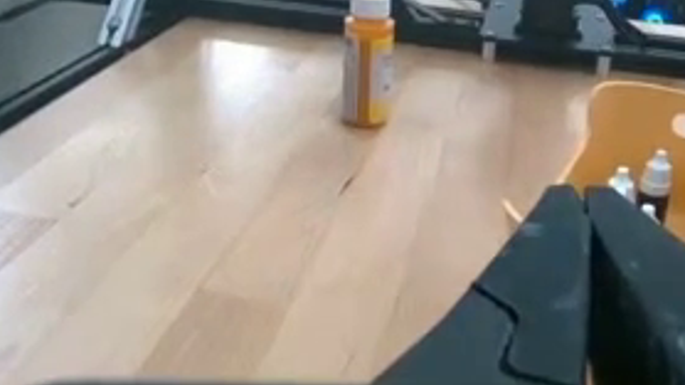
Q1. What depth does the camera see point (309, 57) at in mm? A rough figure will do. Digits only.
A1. 711

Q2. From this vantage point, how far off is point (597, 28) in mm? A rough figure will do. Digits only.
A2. 733

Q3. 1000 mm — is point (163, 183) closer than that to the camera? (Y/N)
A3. Y

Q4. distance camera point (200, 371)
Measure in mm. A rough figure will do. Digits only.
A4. 361

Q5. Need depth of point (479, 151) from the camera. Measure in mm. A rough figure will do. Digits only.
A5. 552

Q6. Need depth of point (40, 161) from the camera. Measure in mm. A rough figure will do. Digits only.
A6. 524

